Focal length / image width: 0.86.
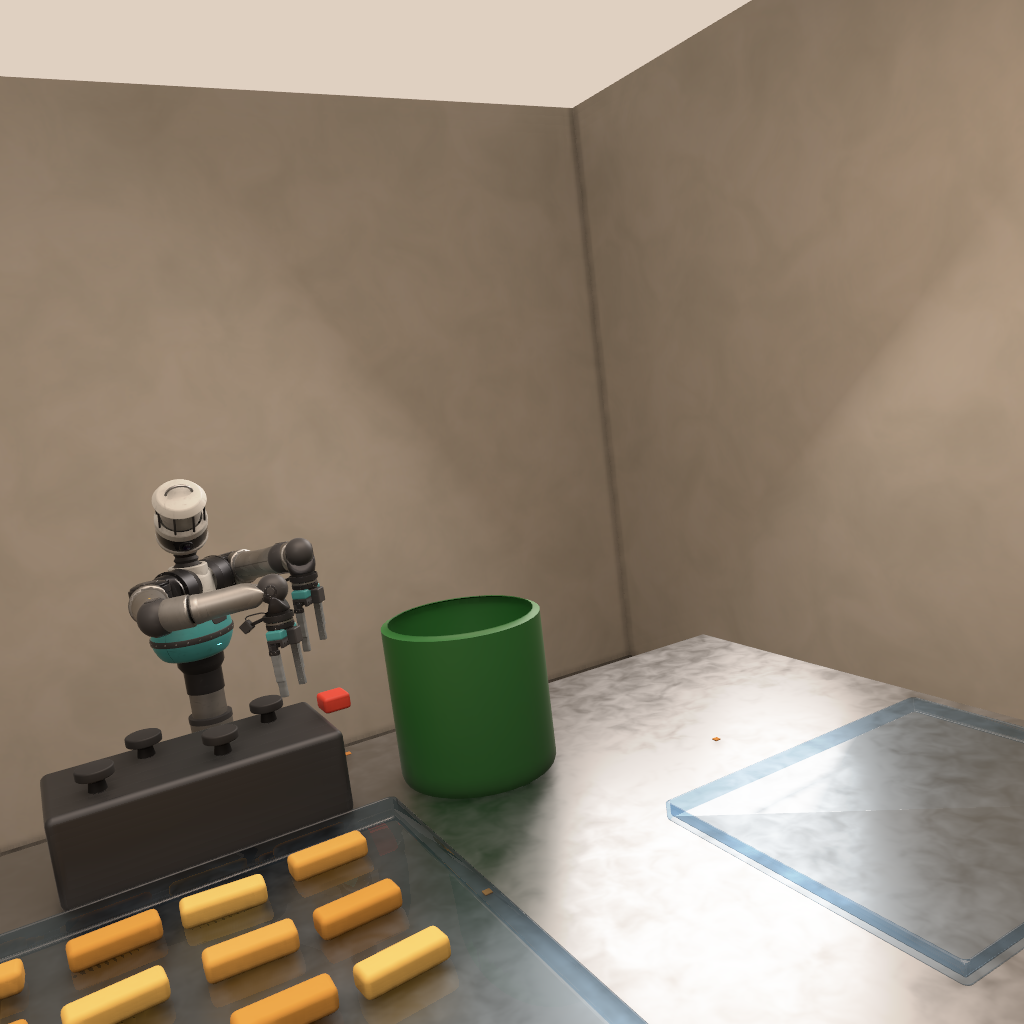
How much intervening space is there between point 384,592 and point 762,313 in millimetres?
2270

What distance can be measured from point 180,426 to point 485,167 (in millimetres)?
2078

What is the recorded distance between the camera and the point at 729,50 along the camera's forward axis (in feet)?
12.655

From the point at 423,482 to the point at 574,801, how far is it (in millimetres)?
2977

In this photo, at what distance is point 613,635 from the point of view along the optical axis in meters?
5.256

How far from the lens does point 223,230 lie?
13.170ft

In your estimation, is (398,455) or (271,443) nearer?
(271,443)

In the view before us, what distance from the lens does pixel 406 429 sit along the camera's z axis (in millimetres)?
4518

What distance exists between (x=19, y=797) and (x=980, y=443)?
409.0cm

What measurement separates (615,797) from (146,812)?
0.886 metres

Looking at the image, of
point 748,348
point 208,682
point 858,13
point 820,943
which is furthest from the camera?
point 748,348

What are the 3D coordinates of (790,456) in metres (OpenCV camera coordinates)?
(1.249, -0.249, 3.959)

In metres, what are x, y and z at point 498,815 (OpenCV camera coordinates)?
(-0.027, 0.597, 1.737)

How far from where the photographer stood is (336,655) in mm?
4408

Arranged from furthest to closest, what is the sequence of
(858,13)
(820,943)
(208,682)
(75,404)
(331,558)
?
(331,558) > (75,404) > (858,13) > (208,682) > (820,943)

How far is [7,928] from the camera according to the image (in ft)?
5.070

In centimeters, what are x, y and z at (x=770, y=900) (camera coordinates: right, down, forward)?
(39.8, 59.9, 136.1)

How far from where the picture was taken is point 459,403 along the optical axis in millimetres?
4657

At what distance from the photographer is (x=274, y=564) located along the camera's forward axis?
2.382 m

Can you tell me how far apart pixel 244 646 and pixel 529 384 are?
2.028 metres

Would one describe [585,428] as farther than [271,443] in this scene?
Yes

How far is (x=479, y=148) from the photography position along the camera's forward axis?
4.621m

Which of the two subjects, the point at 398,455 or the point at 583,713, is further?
the point at 398,455
